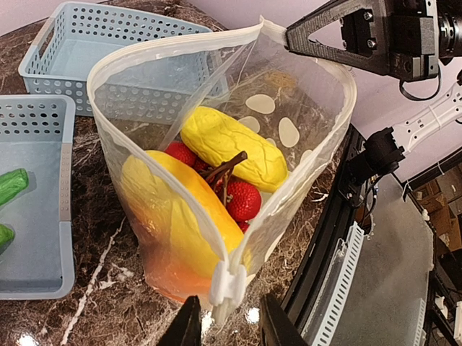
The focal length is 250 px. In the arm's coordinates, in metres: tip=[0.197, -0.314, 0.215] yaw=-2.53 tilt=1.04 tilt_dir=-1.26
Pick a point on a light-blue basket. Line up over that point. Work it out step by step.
Light-blue basket: pixel (36, 122)
Going straight down, the gripper lands at: (149, 306)
Offset right in the image ≈ -0.183 m
Offset up in the image ≈ 0.178 m
Image right, in the arm's axes = (cos(yaw), sin(yaw)) = (cos(-2.53), sin(-2.53)) = (-0.819, -0.574)
Image up, in the arm's axes = (-sin(yaw), cos(yaw)) = (0.574, -0.819)
Move = offset right · image right + offset up · image up = -0.183 · (-0.819, -0.574) + 0.178 · (0.574, -0.819) = (0.252, -0.041) m
Target = tip + move = (0.197, -0.314) + (0.252, -0.041) = (0.449, -0.355) m
Distance to move = √(0.252² + (-0.041)²) = 0.255 m
Lined up before moving (within 0.02 m)? 0.255 ≥ 0.02, so no
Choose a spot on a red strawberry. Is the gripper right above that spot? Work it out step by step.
Red strawberry: pixel (242, 207)
Going straight down, the gripper lands at: (149, 306)
Offset right in the image ≈ 0.057 m
Offset up in the image ≈ 0.090 m
Image right, in the arm's axes = (cos(yaw), sin(yaw)) = (cos(-2.53), sin(-2.53)) = (-0.819, -0.574)
Image up, in the arm's axes = (-sin(yaw), cos(yaw)) = (0.574, -0.819)
Move = offset right · image right + offset up · image up = 0.057 · (-0.819, -0.574) + 0.090 · (0.574, -0.819) = (0.005, -0.106) m
Target = tip + move = (0.197, -0.314) + (0.005, -0.106) = (0.202, -0.420) m
Distance to move = √(0.005² + (-0.106)²) = 0.106 m
Lined up (within 0.02 m)? 0.106 ≥ 0.02, so no
